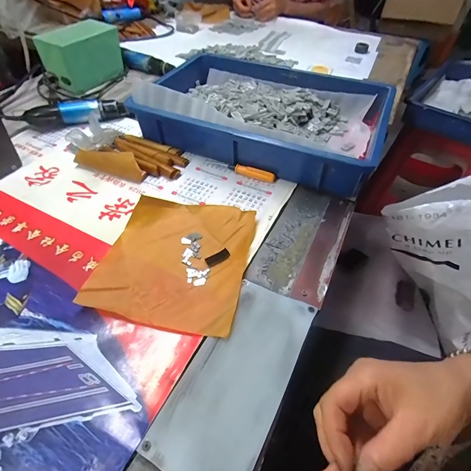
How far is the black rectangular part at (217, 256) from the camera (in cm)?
39.0
